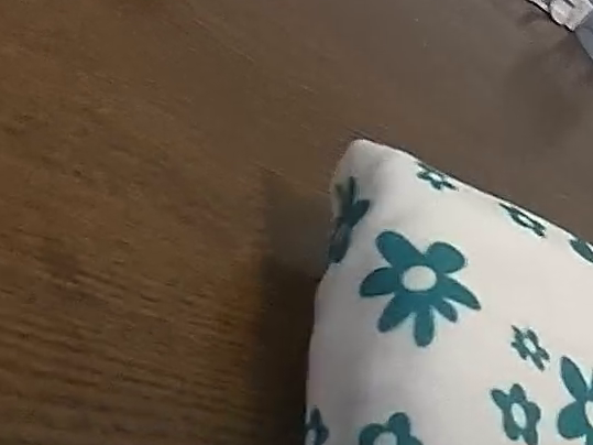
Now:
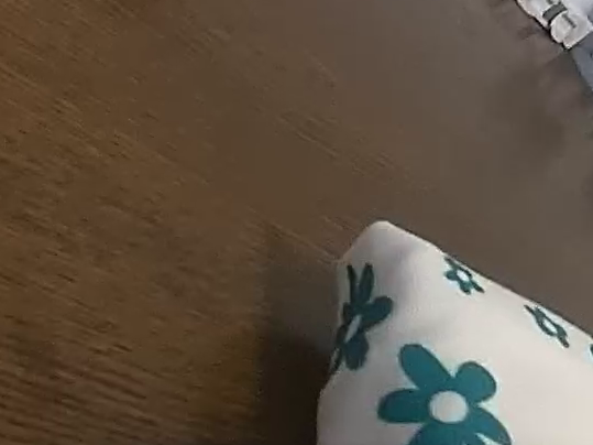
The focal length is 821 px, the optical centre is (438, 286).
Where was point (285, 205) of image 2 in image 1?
[285, 155]
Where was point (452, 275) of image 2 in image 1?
[424, 176]
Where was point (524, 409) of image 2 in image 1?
[491, 274]
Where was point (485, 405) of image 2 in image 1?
[455, 277]
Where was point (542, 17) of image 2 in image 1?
[541, 0]
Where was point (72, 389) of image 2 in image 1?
[90, 292]
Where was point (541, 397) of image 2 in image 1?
[510, 267]
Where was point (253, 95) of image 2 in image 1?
[250, 66]
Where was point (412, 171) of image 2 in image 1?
[409, 130]
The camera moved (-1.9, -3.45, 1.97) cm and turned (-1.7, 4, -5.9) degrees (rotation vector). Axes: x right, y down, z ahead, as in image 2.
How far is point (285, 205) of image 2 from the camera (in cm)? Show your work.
Same point in image 1: (285, 155)
Lens distortion: small
Without the rotation = (285, 155) rotated by (1.7, -4, 5.9) degrees = (240, 109)
Disparity in y = 109 − 205 = -96 px
Pixels from centre = 109 − 286 = -177 px
Depth = (focal length × move down − pixels from centre × move ahead) / disparity = (821 × (-3.45) − (-177) × 1.97) / (-96) = (-2832.45 − (-348.69)) / (-96) = -2483.76 / (-96) = 25.9 cm
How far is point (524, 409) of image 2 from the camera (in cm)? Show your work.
Same point in image 1: (491, 274)
Lens distortion: small
Without the rotation = (491, 274) rotated by (1.7, -4, 5.9) degrees = (436, 252)
Disparity in y = 252 − 409 = -157 px
Pixels from centre = 252 − 286 = -34 px
Depth = (focal length × move down − pixels from centre × move ahead) / disparity = (821 × (-3.45) − (-34) × 1.97) / (-157) = (-2832.45 − (-66.98)) / (-157) = -2765.47 / (-157) = 17.6 cm
